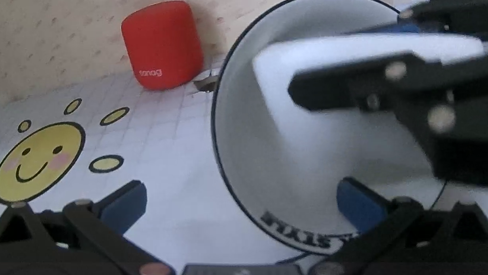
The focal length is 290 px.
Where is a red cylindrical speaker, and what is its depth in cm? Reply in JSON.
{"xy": [161, 38], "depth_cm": 26.1}
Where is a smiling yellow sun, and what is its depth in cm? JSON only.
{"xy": [45, 156], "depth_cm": 23.3}
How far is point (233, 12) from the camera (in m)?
0.320
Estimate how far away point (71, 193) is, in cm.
19.0
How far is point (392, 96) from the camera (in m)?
0.079
